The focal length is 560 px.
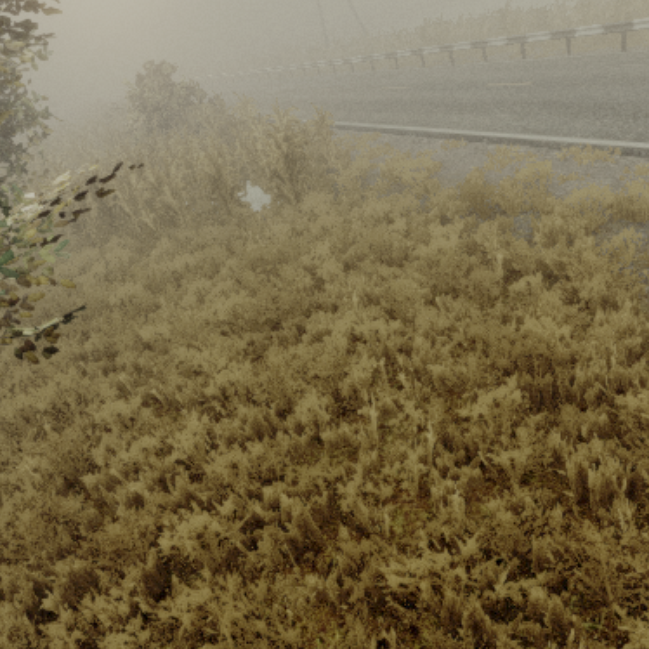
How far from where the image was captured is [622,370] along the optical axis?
202 inches

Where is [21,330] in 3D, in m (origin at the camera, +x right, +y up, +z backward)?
(-3.29, -0.04, -5.99)

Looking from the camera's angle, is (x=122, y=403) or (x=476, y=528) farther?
(x=122, y=403)

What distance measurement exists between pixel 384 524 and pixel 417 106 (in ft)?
49.3

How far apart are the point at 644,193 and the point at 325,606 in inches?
254

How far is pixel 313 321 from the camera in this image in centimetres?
732

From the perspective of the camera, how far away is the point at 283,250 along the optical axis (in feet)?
30.6

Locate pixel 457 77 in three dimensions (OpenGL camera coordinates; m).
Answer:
(4.75, 8.94, -19.23)

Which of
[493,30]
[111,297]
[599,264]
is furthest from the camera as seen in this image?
[493,30]

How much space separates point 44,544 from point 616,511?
15.3 ft

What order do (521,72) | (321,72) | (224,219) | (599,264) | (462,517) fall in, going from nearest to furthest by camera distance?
(462,517) < (599,264) < (224,219) < (521,72) < (321,72)

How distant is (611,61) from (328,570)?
53.6ft

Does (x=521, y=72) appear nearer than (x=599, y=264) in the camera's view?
No

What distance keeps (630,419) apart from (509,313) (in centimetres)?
213

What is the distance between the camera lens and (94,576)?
5078mm

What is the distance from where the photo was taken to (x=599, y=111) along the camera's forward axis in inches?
454

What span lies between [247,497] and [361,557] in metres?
1.10

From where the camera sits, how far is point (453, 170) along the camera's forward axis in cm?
1146

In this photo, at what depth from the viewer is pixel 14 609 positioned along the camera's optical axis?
4.68 m

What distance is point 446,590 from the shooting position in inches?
149

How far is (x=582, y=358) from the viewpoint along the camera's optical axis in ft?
17.7
